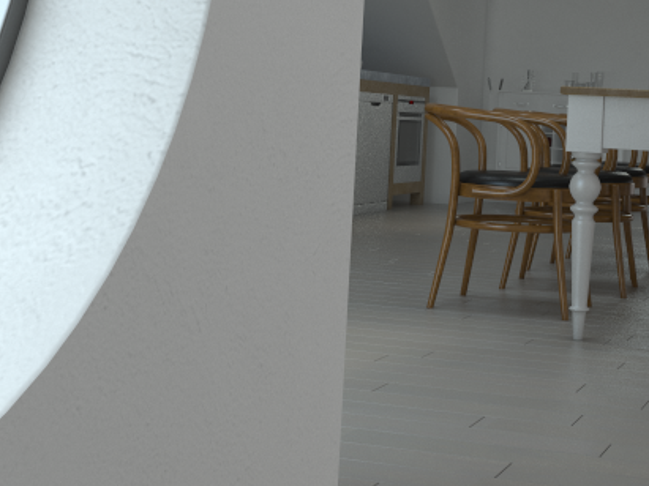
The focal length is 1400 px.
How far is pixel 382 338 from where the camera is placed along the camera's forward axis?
4331mm

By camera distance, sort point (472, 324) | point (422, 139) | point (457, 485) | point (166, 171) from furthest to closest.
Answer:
point (422, 139) → point (472, 324) → point (457, 485) → point (166, 171)

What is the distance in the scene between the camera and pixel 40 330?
1.56 meters

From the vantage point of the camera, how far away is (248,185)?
1924 millimetres

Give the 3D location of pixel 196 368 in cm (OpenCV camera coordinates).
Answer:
(-16, 16, 183)

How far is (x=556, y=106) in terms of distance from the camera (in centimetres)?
1055

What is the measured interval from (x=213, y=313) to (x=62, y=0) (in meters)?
0.45

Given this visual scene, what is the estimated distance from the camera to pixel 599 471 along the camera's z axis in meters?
2.80

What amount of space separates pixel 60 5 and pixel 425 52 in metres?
8.80

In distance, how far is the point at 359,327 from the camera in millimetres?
4534

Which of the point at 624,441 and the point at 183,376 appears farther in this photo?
the point at 624,441

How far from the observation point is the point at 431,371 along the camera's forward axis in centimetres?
381

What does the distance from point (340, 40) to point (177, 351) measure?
63 cm

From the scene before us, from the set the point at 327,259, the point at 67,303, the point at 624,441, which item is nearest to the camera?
the point at 67,303

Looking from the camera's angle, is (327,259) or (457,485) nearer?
(327,259)

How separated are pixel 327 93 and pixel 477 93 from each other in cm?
927

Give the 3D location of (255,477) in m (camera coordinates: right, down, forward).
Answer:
(-0.09, 0.32, 2.03)

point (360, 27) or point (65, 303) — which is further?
point (360, 27)

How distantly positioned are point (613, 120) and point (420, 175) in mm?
6299

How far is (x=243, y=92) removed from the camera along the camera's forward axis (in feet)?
6.18

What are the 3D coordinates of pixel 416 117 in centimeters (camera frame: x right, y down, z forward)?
(67, -92, 1030)

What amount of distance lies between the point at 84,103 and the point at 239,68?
21cm

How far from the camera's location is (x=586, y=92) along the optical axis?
4.29 meters
